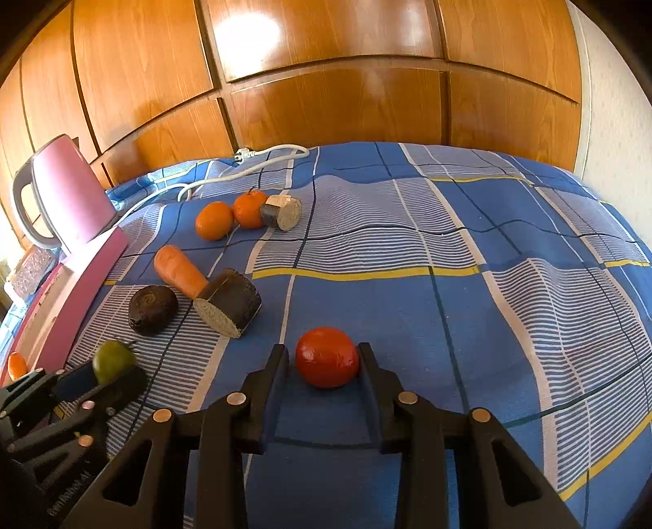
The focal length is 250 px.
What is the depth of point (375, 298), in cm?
14.7
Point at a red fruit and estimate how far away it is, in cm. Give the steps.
Pixel: (327, 360)
Endpoints: (295, 357), (358, 357)
Size in pixels = 358 - 295 = 63 px
Physical size ≈ 2.8 cm
Distance = focal length * physical size / size in pixels = 250 * 2.8 / 63 = 11.1 cm
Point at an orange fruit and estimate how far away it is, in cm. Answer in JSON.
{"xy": [214, 221], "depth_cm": 21.4}
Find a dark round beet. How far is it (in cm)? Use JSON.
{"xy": [153, 305], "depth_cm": 14.5}
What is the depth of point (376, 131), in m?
0.37
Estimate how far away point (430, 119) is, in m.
0.34
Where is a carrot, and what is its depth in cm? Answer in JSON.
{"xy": [173, 267], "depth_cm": 16.6}
